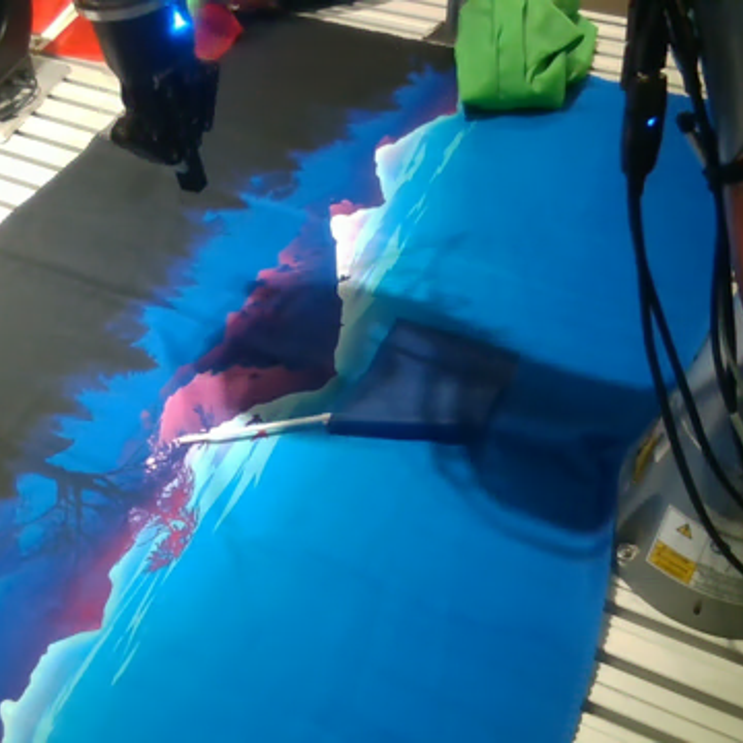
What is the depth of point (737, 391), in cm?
66.9
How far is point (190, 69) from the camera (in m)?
0.775
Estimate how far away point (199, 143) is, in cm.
80.8
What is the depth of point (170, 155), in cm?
77.8
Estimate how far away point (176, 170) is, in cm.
81.2
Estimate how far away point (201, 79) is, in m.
0.801
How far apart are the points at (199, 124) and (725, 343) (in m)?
0.452
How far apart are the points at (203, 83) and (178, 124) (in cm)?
5.7
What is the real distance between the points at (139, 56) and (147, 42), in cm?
1.3
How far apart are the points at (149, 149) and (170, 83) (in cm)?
5.6
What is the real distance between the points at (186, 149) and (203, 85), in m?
0.058
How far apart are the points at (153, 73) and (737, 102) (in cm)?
42.0
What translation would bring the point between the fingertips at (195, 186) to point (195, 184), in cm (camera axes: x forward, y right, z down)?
-1.6, 0.2, 0.1
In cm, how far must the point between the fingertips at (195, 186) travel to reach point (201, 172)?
1.8
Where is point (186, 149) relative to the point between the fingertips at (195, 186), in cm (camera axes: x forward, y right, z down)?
-4.3, -0.2, -2.3
